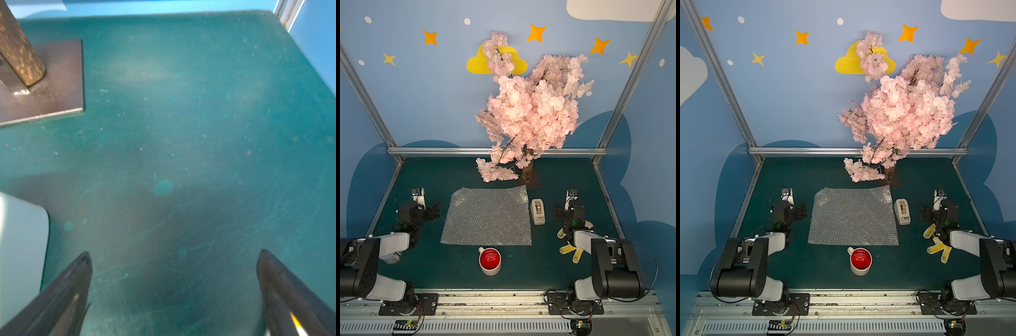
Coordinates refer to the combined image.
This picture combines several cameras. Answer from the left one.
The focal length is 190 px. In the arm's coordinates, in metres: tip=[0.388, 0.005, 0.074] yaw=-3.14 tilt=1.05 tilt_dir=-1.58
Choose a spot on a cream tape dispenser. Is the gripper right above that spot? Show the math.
Cream tape dispenser: at (3, 255)
Going straight down, the gripper lands at: (168, 278)
Offset right in the image ≈ -0.100 m
Offset up in the image ≈ 0.007 m
Image right, in the arm's axes = (cos(yaw), sin(yaw)) = (cos(-3.14), sin(-3.14)) = (-1.000, -0.002)
Image up, in the arm's axes = (-sin(yaw), cos(yaw)) = (0.002, -1.000)
Move = offset right × image right + offset up × image up = -0.100 × (-1.000, -0.002) + 0.007 × (0.002, -1.000) = (0.100, -0.007) m
Target = tip + move = (0.388, 0.005) + (0.100, -0.007) = (0.488, -0.002) m
Distance to move = √(0.100² + (-0.007)²) = 0.100 m
Lined up (within 0.02 m)? 0.100 ≥ 0.02, so no
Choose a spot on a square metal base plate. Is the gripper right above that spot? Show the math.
Square metal base plate: at (41, 99)
Going straight down, the gripper lands at: (168, 278)
Offset right in the image ≈ -0.161 m
Offset up in the image ≈ 0.176 m
Image right, in the arm's axes = (cos(yaw), sin(yaw)) = (cos(-3.14), sin(-3.14)) = (-1.000, -0.002)
Image up, in the arm's axes = (-sin(yaw), cos(yaw)) = (0.002, -1.000)
Move = offset right × image right + offset up × image up = -0.161 × (-1.000, -0.002) + 0.176 × (0.002, -1.000) = (0.161, -0.176) m
Target = tip + move = (0.388, 0.005) + (0.161, -0.176) = (0.549, -0.171) m
Distance to move = √(0.161² + (-0.176)²) = 0.239 m
Lined up (within 0.02 m)? 0.239 ≥ 0.02, so no
